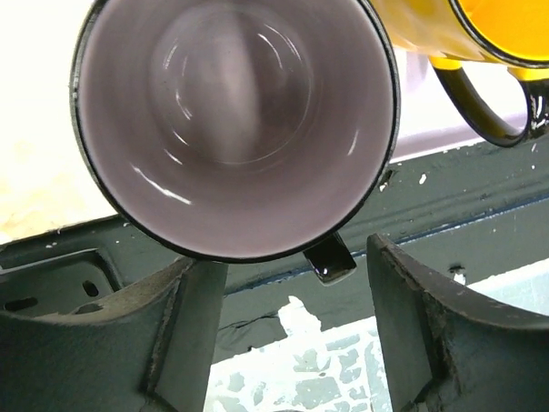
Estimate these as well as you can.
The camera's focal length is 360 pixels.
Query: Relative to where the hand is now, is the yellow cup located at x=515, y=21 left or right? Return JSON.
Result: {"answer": "right"}
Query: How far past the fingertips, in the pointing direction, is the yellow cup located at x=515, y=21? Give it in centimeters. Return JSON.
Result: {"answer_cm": 6.1}
